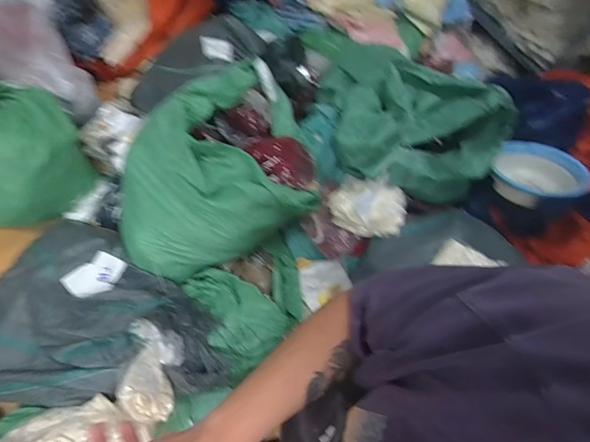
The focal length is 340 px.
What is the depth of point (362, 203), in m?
1.299
